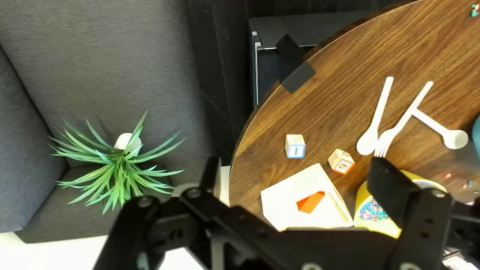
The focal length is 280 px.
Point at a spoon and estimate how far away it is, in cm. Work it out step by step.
Location: (367, 141)
Edges: (362, 155), (389, 76)
Size in pixels = √((389 - 362)² + (155 - 76)²) = 83 px
Actual size ≈ 14.7 cm
Distance from the camera = focal length × actual size / size in pixels = 280 × 14.7 / 83 = 49.6 cm
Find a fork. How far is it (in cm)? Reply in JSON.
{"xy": [387, 136], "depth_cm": 49.8}
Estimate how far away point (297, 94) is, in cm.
44.9
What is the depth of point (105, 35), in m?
0.978
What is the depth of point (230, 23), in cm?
135.6
